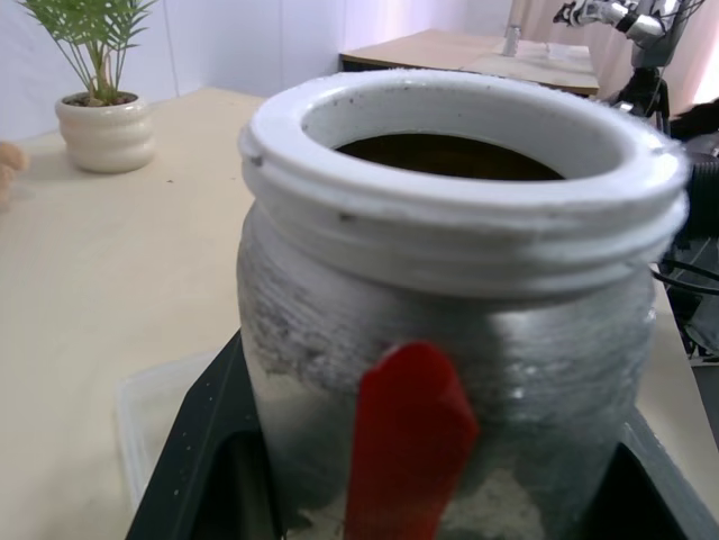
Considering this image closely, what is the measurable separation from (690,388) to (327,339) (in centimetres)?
31.9

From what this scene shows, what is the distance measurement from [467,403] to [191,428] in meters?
0.038

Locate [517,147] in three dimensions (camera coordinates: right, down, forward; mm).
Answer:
(23, -18, 65)

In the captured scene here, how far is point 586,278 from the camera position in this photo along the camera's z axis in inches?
2.31

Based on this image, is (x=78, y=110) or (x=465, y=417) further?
(x=78, y=110)

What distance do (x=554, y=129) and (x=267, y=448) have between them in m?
0.060

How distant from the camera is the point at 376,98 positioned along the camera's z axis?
6.3cm

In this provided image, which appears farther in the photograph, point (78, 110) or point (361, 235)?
point (78, 110)

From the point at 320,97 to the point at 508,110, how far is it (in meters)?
0.026

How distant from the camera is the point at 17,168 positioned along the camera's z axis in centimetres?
41.0

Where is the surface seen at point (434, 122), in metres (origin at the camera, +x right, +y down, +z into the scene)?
(0.011, -0.022, 0.067)

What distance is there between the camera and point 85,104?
0.521m

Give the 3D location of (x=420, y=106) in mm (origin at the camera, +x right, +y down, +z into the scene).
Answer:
(9, -24, 65)

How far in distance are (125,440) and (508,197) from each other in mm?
245

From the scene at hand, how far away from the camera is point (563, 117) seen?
6.0cm

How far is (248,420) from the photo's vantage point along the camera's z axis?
0.063 meters

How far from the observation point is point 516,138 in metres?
0.064

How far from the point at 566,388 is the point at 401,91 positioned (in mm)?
47

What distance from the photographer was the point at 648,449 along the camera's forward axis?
6.3 centimetres

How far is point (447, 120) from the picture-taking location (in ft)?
0.218
